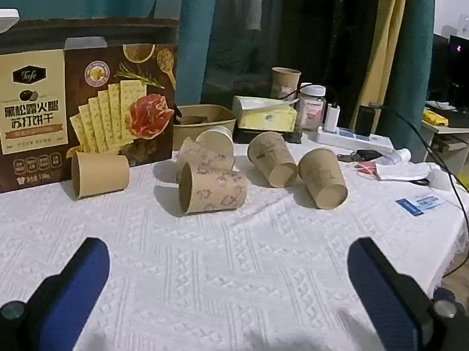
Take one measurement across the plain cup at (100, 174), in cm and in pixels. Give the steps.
Real size ~ 6.3 cm
Opposite edges: (100, 152), (100, 195)
Size in pixels = 195 - 152 = 43 px
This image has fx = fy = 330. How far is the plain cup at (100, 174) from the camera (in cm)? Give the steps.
Depth = focal length * real size / size in pixels = 330 * 6.3 / 43 = 48.3 cm
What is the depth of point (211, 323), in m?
0.289
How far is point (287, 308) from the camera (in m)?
0.315
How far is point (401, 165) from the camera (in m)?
0.635
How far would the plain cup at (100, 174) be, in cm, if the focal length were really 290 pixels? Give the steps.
Depth = focal length * real size / size in pixels = 290 * 6.3 / 43 = 42.5 cm
